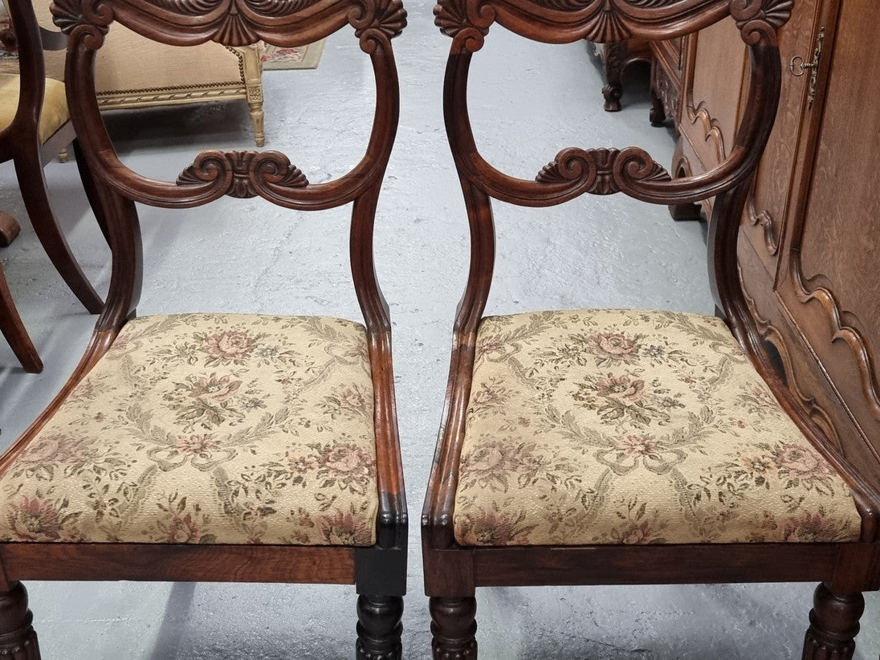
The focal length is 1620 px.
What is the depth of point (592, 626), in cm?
192.1
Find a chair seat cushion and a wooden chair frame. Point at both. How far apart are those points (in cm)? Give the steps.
Chair seat cushion: pixel (633, 439), depth: about 157.3 cm
Wooden chair frame: pixel (650, 185), depth: about 170.6 cm
Gap in the image plane: about 27.0 cm
Depth gap = 170.6 - 157.3 = 13.3 cm
Distance = sqrt(gap in the image plane^2 + depth gap^2) = sqrt(27.0^2 + 13.3^2) = 30.1 cm
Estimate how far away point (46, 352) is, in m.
2.56
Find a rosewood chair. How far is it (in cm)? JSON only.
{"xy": [632, 393], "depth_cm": 164.6}
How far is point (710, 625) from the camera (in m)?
1.92
